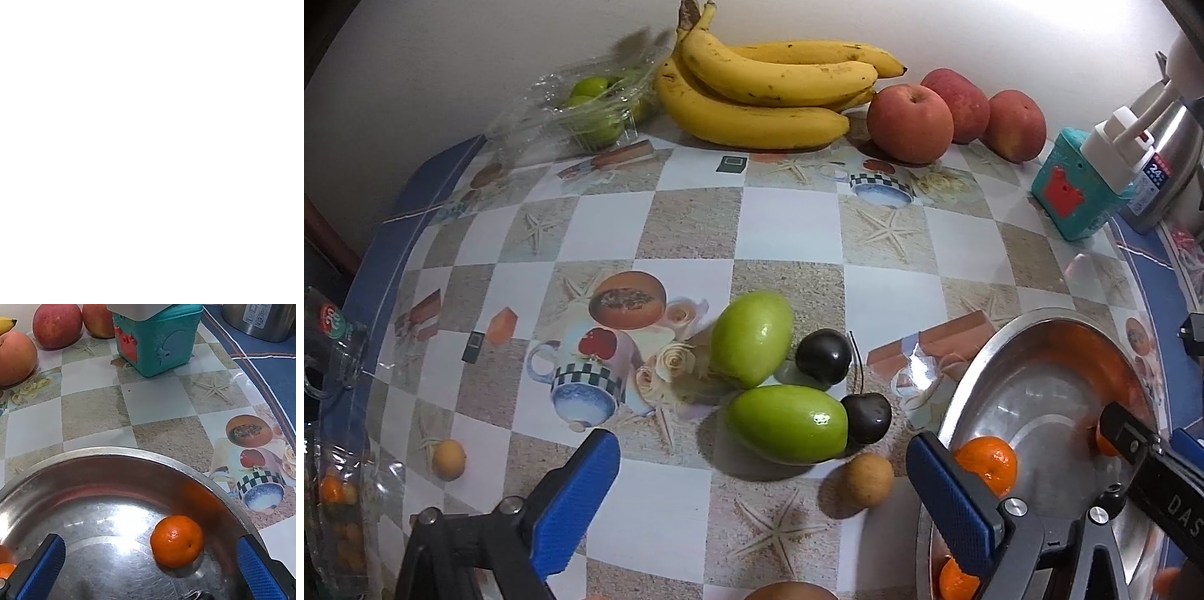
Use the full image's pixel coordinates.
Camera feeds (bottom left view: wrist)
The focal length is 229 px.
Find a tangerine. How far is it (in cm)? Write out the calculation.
Position in the image: (176, 540)
Edges: (152, 549), (203, 532)
Apparent size = √((203 - 152)² + (549 - 532)²) = 54 px
Real size ≈ 3.6 cm
Depth = focal length × real size / apparent size = 229 × 3.6 / 54 = 15.3 cm
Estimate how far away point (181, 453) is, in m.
0.201
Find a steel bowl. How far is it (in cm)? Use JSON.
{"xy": [113, 463], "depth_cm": 16.9}
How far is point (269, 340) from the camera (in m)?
0.293
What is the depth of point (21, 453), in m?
0.202
